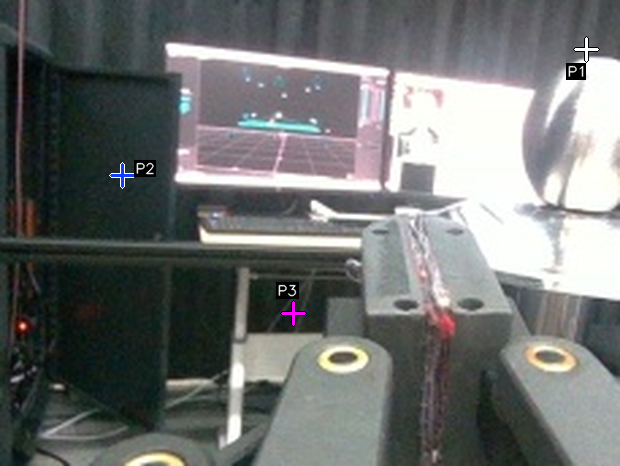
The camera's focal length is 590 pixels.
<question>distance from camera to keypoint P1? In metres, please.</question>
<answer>around 2.19 m</answer>
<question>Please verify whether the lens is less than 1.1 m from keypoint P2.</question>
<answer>nope</answer>
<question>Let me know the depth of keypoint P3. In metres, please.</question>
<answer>around 1.99 m</answer>
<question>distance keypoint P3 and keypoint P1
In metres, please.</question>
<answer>around 1.49 m</answer>
